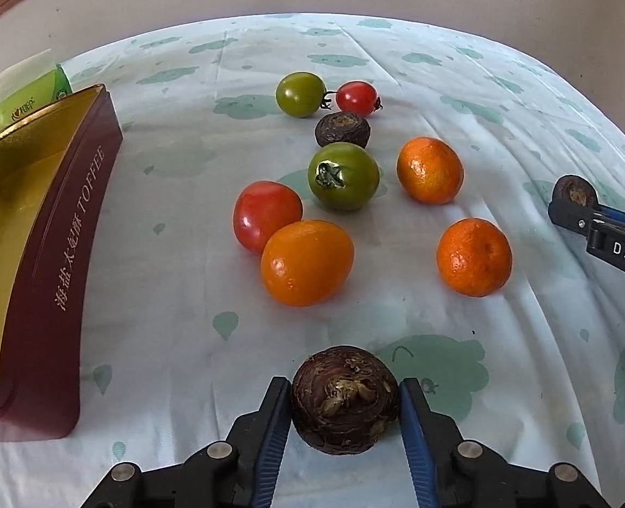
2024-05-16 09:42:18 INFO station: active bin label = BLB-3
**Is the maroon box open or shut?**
Open

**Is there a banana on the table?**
No, there is no banana on the table.

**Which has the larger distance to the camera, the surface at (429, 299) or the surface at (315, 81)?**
the surface at (315, 81)

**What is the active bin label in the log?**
The active bin label is BLB-3.

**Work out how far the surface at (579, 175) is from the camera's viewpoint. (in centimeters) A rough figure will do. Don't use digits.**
twenty-four centimetres

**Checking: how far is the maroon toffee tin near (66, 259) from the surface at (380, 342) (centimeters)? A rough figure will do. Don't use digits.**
sixteen centimetres

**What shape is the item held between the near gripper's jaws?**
It is round, like a slightly flattened ball.

